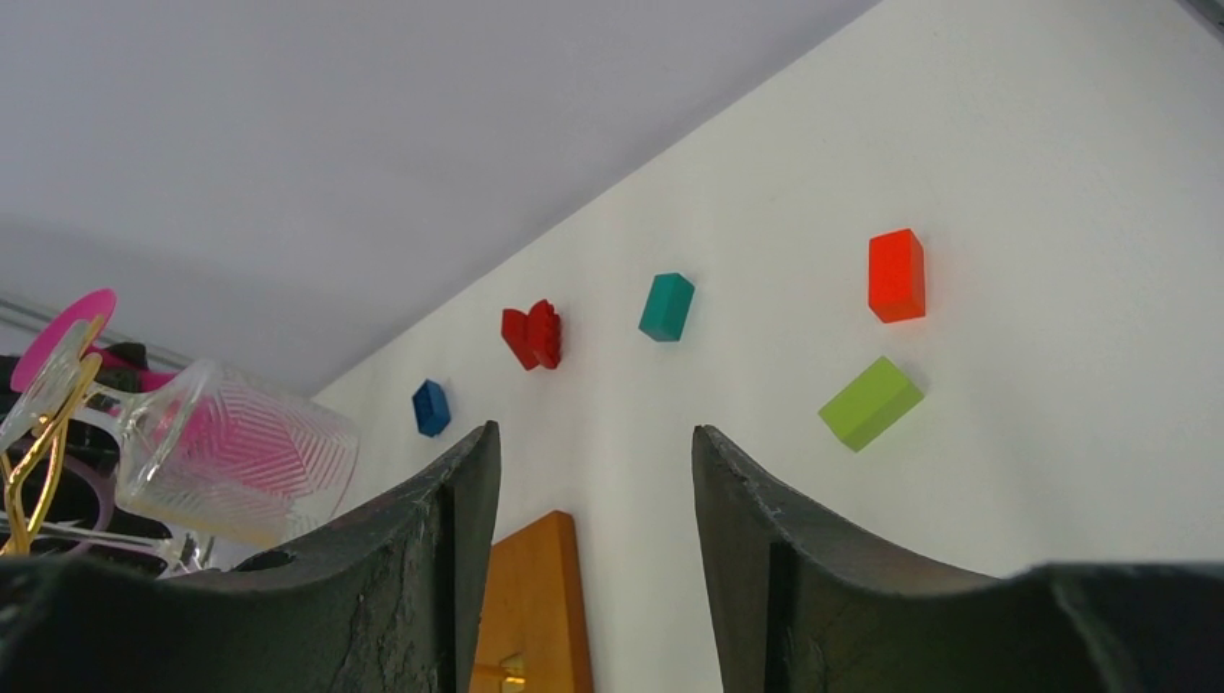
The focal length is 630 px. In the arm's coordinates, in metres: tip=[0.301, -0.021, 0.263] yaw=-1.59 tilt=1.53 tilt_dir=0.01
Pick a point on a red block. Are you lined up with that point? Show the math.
Red block: at (894, 253)
Where the gripper would land if lowered straight down: (939, 631)
Gap right in the picture ≈ 0.048 m (as if seen from straight overhead; perspective puts the point's pixel left of the landing spot)
Gap up in the picture ≈ 0.201 m
Picture right, in the arm's axes = (cos(yaw), sin(yaw)) = (cos(-1.59), sin(-1.59)) = (-0.019, -1.000)
Picture up, in the arm's axes = (-sin(yaw), cos(yaw)) = (1.000, -0.019)
Move = gap right × picture right + gap up × picture up = 0.048 × (-0.019, -1.000) + 0.201 × (1.000, -0.019) = (0.200, -0.052) m
Goal = tip + move = (0.301, -0.021) + (0.200, -0.052) = (0.501, -0.073) m
Length of the move = √(0.200² + (-0.052)²) = 0.207 m
Lined up (within 0.02 m)? 0.207 ≥ 0.02, so no
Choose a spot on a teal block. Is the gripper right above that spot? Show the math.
Teal block: at (669, 302)
Where the gripper would land if lowered straight down: (939, 631)
Gap right in the picture ≈ -0.117 m
Gap up in the picture ≈ 0.258 m
Picture right, in the arm's axes = (cos(yaw), sin(yaw)) = (cos(-1.59), sin(-1.59)) = (-0.019, -1.000)
Picture up, in the arm's axes = (-sin(yaw), cos(yaw)) = (1.000, -0.019)
Move = gap right × picture right + gap up × picture up = -0.117 × (-0.019, -1.000) + 0.258 × (1.000, -0.019) = (0.260, 0.112) m
Goal = tip + move = (0.301, -0.021) + (0.260, 0.112) = (0.561, 0.091) m
Length of the move = √(0.260² + 0.112²) = 0.283 m
Lined up (within 0.02 m)? 0.283 ≥ 0.02, so no
